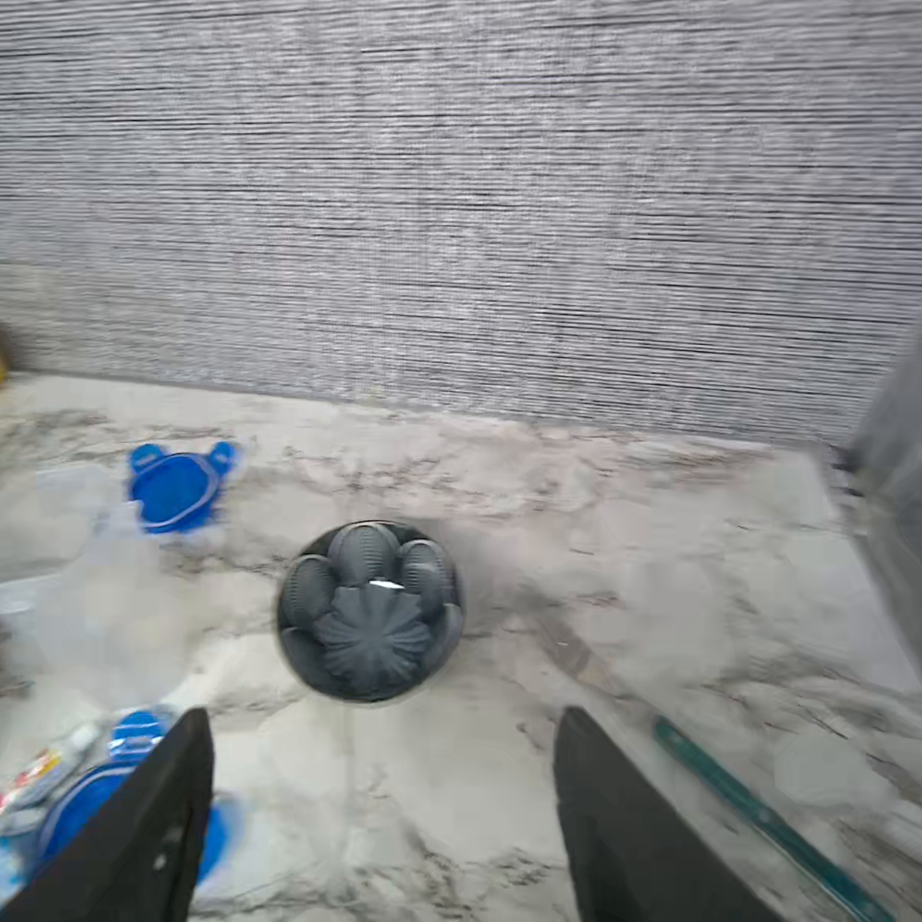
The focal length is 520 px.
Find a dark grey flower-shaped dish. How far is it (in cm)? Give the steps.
Position in the image: (371, 619)
Opposite edges: (277, 623), (459, 600)
Apparent size = √((459 − 277)² + (623 − 600)²) = 183 px
Physical size ≈ 11.4 cm
Depth = focal length × physical size ÷ apparent size = 520 × 11.4 ÷ 183 = 32.4 cm
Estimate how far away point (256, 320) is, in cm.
51.8
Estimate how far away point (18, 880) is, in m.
0.264
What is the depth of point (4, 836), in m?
0.279
